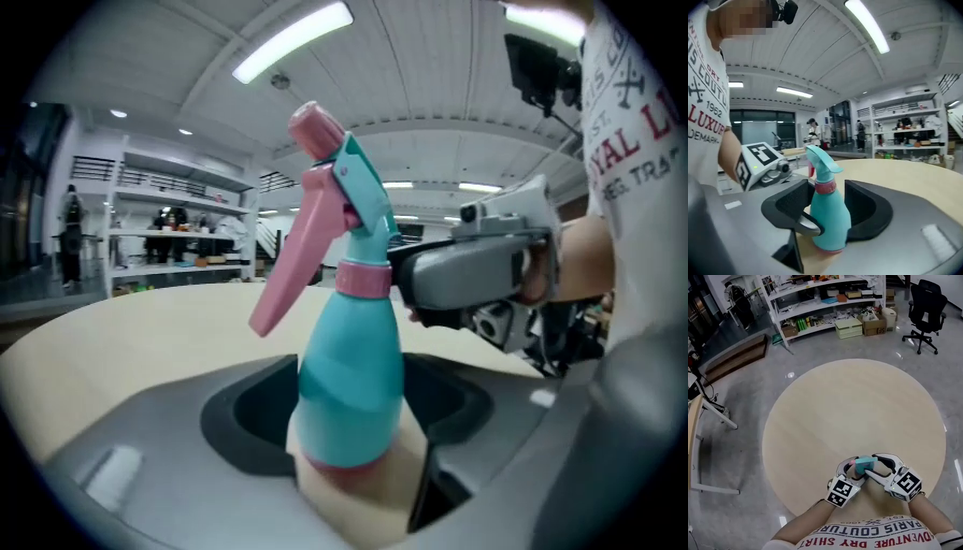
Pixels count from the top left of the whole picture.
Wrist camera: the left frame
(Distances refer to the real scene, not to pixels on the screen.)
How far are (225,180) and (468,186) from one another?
405.9 centimetres

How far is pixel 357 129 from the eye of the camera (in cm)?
191.4

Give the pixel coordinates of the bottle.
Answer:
(350, 377)

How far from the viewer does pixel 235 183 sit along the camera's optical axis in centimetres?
194.4

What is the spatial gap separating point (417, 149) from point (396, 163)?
622mm

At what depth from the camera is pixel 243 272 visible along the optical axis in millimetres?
2465

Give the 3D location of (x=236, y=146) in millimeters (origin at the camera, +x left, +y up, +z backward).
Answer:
(1945, 2240, -2030)

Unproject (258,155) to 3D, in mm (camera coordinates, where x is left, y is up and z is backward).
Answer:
(1661, 2235, -2374)

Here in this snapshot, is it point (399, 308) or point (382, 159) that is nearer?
point (399, 308)

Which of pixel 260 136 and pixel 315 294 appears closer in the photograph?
pixel 315 294

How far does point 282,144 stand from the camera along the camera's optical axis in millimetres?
2397

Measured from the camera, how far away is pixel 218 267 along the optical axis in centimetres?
184.1

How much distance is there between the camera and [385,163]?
288.6cm

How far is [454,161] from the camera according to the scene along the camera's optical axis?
2.283 m

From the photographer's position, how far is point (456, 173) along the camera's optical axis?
264.1 centimetres

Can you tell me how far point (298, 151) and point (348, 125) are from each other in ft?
3.413

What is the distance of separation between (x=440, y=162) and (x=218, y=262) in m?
4.071
